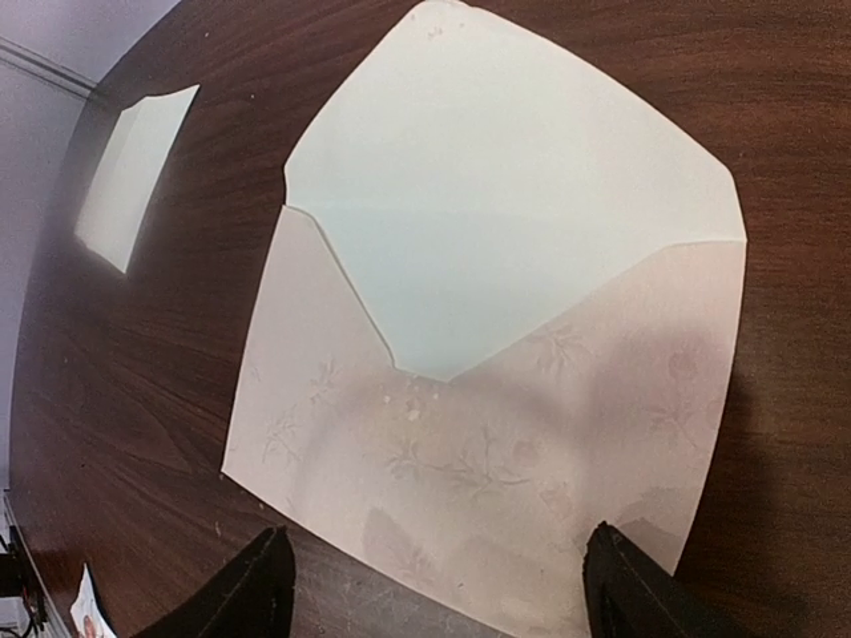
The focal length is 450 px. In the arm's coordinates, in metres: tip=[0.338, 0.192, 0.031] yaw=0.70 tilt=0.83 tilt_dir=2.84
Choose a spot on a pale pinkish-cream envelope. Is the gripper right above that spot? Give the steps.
Pale pinkish-cream envelope: pixel (491, 439)
Going straight down, the gripper lands at: (479, 538)
Offset right in the picture ≈ 0.005 m
Offset up in the picture ≈ 0.027 m
Picture right, in the arm's axes = (cos(yaw), sin(yaw)) = (cos(0.70), sin(0.70)) = (0.765, 0.644)
Picture up, in the arm's axes = (-sin(yaw), cos(yaw)) = (-0.644, 0.765)
Move = offset right × picture right + offset up × picture up = 0.005 × (0.765, 0.644) + 0.027 × (-0.644, 0.765) = (-0.014, 0.024) m
Target = tip + move = (0.338, 0.192) + (-0.014, 0.024) = (0.324, 0.216) m
Length of the move = √((-0.014)² + 0.024²) = 0.028 m
Lined up (within 0.02 m)? 0.028 ≥ 0.02, so no
